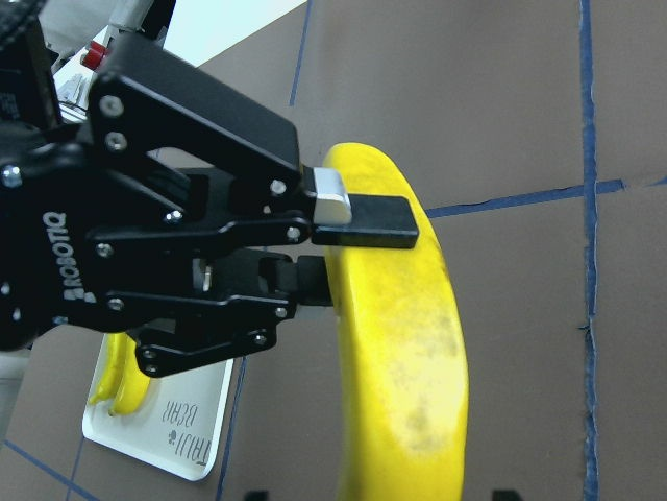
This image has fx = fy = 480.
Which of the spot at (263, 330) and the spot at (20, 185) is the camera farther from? The spot at (263, 330)
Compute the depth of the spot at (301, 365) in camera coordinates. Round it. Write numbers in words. Fifty-four centimetres
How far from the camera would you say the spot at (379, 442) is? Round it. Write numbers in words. Fourteen centimetres
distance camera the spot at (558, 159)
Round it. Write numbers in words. Forty-one centimetres
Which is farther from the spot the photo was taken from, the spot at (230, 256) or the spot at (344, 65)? The spot at (344, 65)
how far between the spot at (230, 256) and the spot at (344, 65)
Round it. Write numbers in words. Fifty-one centimetres
